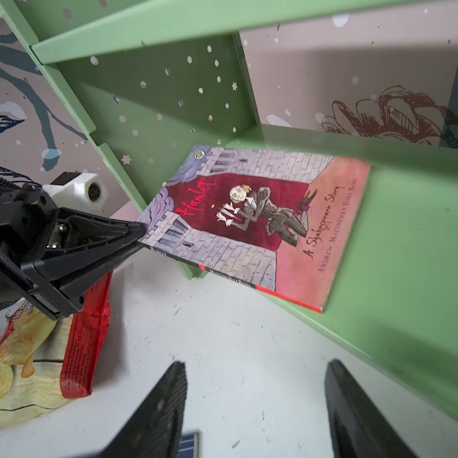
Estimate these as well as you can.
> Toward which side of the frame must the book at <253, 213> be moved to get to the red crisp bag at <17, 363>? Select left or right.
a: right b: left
b
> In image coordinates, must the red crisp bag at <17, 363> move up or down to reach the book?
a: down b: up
b
